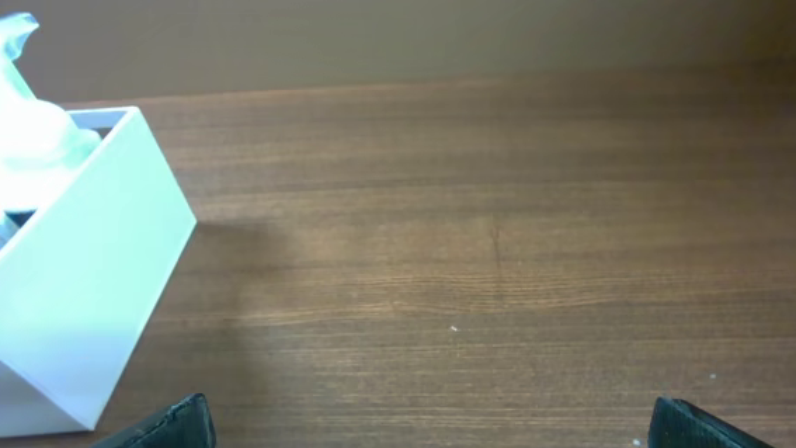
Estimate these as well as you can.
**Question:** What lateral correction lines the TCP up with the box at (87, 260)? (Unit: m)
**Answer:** 0.20 metres left

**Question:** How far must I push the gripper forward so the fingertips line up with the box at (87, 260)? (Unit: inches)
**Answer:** 6 inches

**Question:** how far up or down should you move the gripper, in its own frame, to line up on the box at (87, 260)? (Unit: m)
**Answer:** 0.04 metres down

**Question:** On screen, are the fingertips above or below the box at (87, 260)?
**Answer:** below

